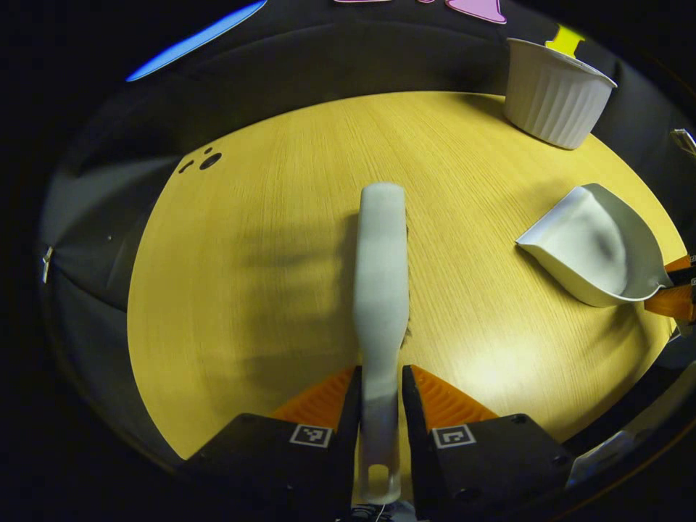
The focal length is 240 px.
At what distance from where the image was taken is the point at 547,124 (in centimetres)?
18.5

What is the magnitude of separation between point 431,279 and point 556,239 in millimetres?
136

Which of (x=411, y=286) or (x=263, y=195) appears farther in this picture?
(x=263, y=195)

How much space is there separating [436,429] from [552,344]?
14.2cm

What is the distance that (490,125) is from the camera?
0.249 metres

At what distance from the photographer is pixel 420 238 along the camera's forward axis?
0.597ft

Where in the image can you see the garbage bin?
(553, 94)

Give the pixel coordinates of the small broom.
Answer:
[380, 276]

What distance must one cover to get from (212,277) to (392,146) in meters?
0.255

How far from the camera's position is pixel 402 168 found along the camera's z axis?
223mm

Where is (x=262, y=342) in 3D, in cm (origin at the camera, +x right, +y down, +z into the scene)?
(-7.0, 7.2, 16.6)

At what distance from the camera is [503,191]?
0.625ft

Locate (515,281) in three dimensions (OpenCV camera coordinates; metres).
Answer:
(0.133, 0.019, 0.150)

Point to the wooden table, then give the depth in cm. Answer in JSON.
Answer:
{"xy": [243, 290], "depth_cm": 18.8}

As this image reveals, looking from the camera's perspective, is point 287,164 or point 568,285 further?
point 287,164

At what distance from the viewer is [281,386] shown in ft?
0.477

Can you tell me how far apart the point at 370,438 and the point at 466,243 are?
0.573ft

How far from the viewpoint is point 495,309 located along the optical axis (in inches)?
5.63

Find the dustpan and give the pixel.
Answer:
(594, 243)

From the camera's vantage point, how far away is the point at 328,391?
0.100m

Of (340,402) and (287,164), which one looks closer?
(340,402)
